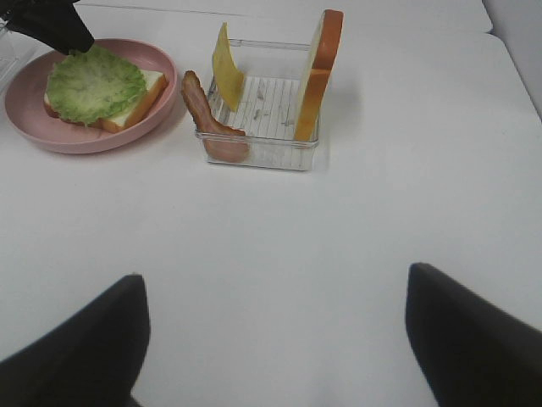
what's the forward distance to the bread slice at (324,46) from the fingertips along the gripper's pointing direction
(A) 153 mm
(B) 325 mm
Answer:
(B) 325 mm
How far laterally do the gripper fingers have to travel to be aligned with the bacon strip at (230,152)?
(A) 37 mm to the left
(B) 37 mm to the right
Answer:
(A) 37 mm to the left
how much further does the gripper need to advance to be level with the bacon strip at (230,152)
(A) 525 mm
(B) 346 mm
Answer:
(B) 346 mm
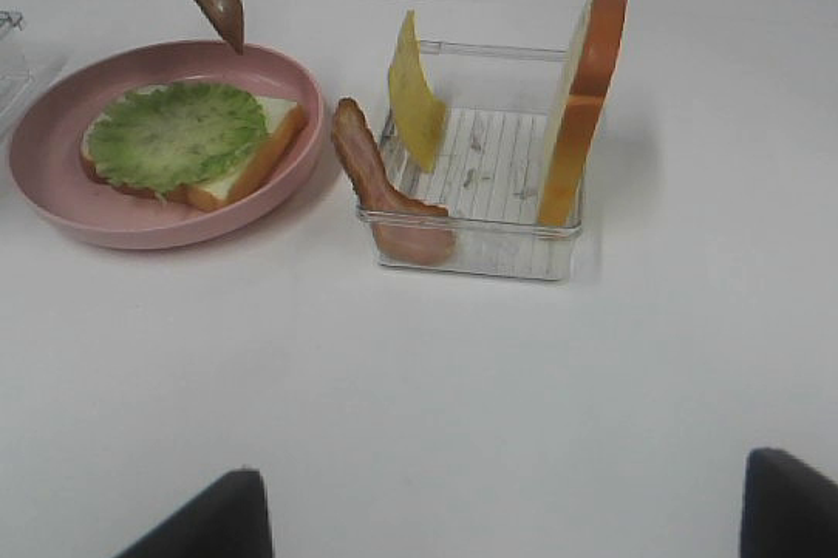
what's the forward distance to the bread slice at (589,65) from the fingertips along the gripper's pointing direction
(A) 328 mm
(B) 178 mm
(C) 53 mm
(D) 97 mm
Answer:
(A) 328 mm
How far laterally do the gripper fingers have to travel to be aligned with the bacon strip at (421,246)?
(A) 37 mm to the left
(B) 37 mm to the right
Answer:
(A) 37 mm to the left
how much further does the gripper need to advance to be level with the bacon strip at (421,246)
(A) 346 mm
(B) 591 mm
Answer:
(A) 346 mm
